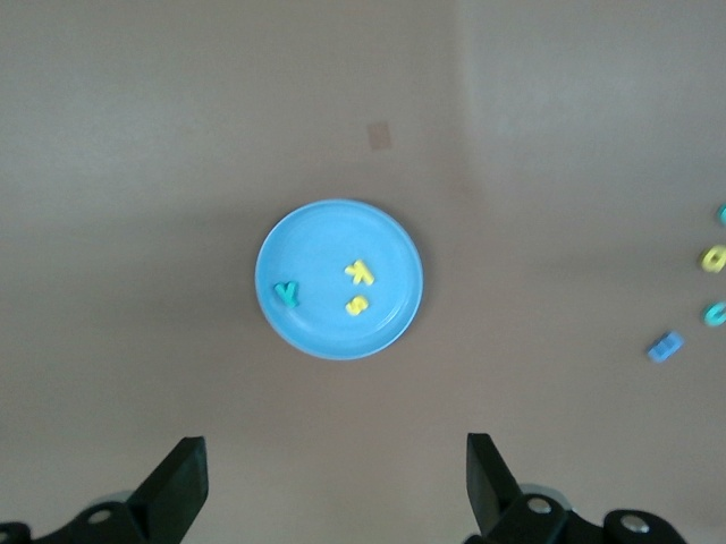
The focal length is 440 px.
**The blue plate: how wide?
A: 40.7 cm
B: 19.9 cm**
B: 19.9 cm

